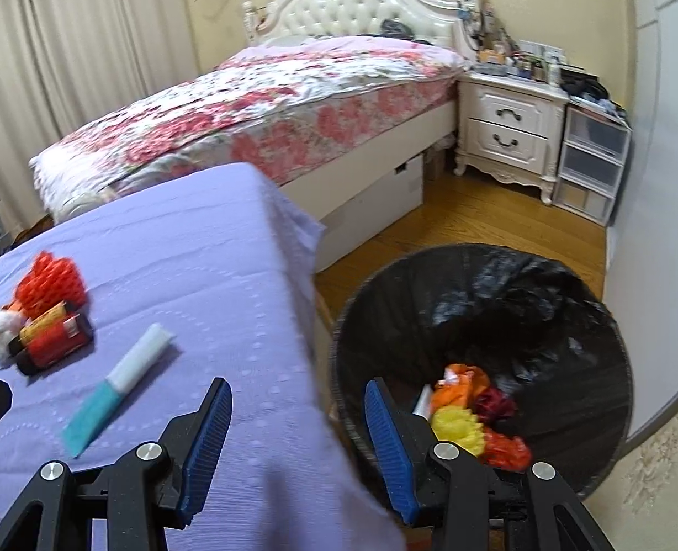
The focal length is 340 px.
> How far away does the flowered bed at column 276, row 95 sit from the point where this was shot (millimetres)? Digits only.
770
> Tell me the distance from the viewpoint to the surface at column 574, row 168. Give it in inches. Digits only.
50.4
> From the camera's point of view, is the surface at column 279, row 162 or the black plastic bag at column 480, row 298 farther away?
surface at column 279, row 162
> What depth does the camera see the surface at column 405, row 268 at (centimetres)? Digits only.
33.3
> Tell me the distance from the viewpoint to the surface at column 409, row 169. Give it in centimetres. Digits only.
131.7
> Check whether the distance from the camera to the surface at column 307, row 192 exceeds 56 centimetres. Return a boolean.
true
